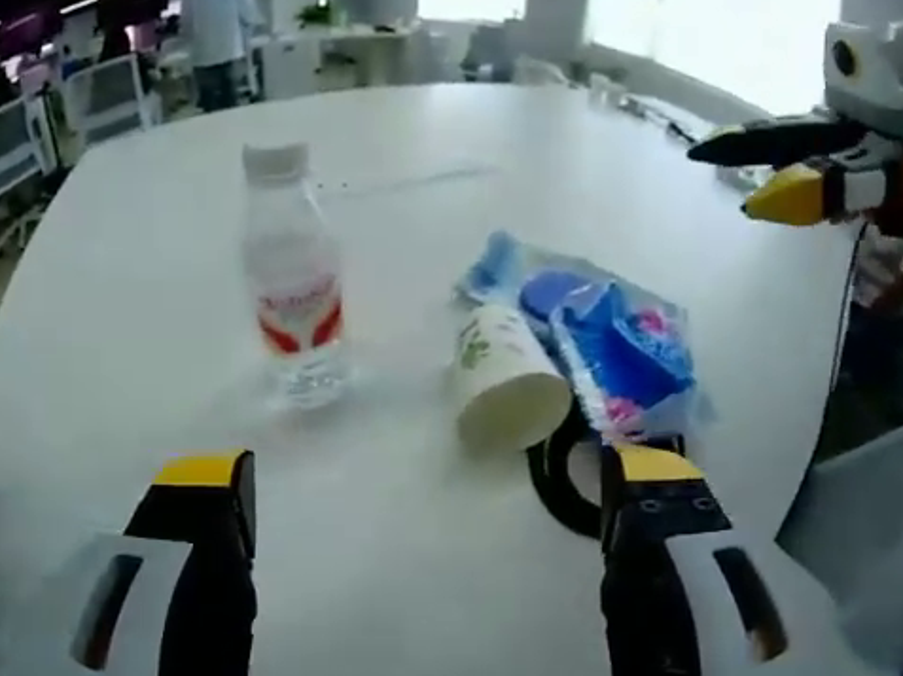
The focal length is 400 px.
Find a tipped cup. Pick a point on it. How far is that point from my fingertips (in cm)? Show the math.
Where the fingertips would meet: pixel (406, 439), depth ≈ 12.4 cm
Tipped cup: pixel (508, 375), depth ≈ 20.6 cm
Ahead = object depth - fingertip depth = 20.6 - 12.4 = 8.2 cm
Right of the fingertips ≈ 5.3 cm
Down from the fingertips ≈ -0.2 cm
Straight-line distance = sqrt(ahead^2 + right^2 + down^2) = sqrt(8.2^2 + 5.3^2 + (-0.2)^2) = 9.8 cm
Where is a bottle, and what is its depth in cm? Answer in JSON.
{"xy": [292, 290], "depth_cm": 19.0}
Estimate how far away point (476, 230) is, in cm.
45.0
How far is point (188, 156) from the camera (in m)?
0.62
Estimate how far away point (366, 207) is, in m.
0.48
